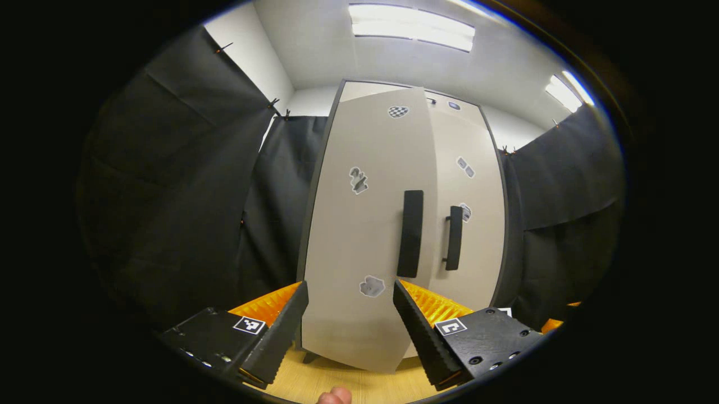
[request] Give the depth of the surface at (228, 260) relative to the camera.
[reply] 59.9 cm
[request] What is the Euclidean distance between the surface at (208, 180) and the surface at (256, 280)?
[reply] 55.7 cm
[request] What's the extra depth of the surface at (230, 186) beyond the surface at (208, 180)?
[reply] 12.4 cm
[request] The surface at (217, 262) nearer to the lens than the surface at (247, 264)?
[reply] yes
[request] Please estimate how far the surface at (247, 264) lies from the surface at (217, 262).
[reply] 17.7 cm
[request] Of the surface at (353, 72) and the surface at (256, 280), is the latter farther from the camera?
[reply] no
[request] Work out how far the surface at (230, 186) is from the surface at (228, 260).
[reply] 36.1 cm
